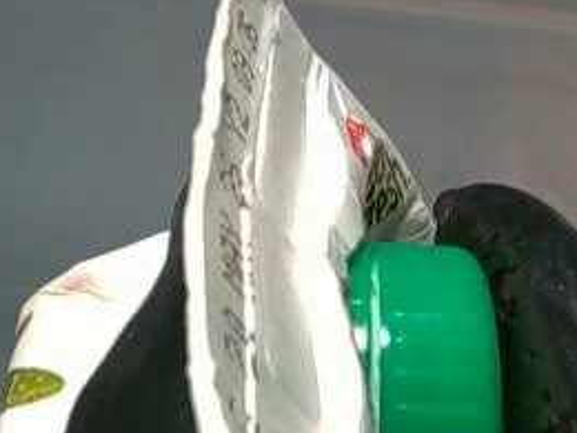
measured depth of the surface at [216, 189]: 6.9 cm.
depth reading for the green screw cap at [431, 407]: 6.9 cm.
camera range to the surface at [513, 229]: 7.7 cm.
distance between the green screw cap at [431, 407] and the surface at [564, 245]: 1.8 cm.
